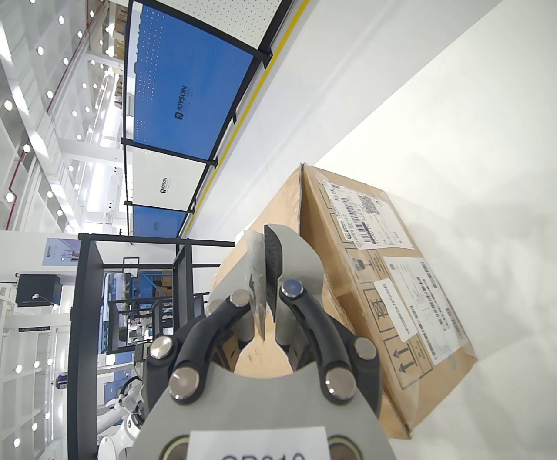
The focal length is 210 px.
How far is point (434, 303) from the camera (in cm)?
20.6
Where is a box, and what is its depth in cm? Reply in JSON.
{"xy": [391, 296], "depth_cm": 17.7}
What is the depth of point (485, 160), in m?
0.207
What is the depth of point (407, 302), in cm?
18.4
